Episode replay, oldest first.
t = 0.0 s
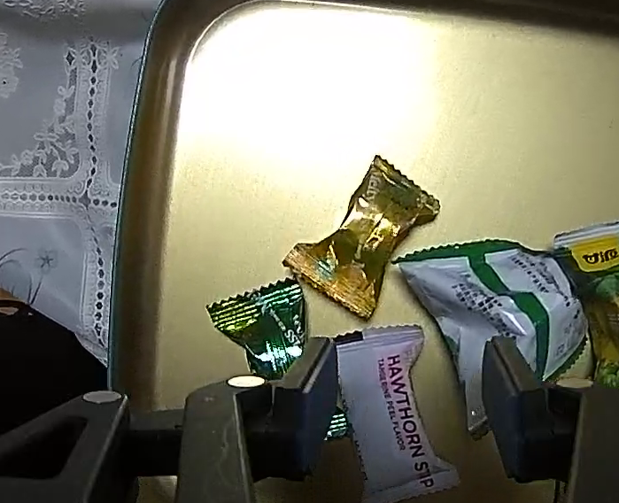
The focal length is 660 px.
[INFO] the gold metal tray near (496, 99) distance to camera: 23.4 cm.
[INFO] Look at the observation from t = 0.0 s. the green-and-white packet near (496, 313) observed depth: 19.8 cm.
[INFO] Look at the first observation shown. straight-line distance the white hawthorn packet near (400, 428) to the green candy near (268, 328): 5.7 cm.
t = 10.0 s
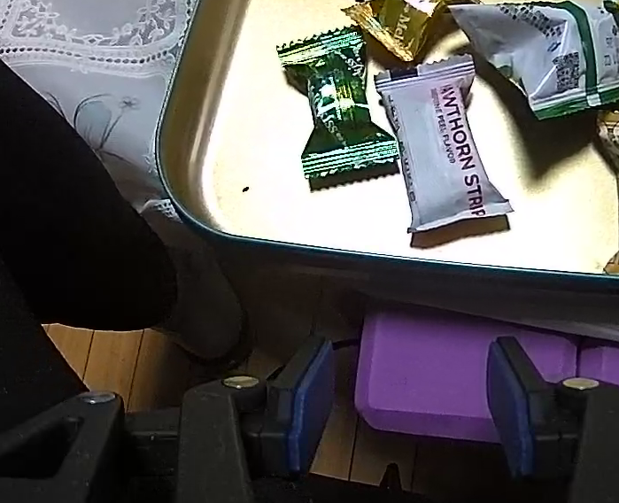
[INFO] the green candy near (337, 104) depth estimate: 22.8 cm.
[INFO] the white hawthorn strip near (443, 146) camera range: 21.7 cm.
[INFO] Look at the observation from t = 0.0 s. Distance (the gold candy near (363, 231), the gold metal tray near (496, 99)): 7.2 cm.
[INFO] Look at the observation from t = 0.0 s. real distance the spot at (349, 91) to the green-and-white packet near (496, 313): 9.8 cm.
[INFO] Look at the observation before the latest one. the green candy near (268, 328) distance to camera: 22.7 cm.
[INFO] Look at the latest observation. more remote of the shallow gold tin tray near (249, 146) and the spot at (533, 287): The shallow gold tin tray near (249, 146).
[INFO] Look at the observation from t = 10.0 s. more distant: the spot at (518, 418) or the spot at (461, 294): The spot at (461, 294).
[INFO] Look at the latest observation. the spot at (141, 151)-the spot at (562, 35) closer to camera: The spot at (562, 35).
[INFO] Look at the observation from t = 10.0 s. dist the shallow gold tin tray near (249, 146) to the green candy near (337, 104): 3.9 cm.
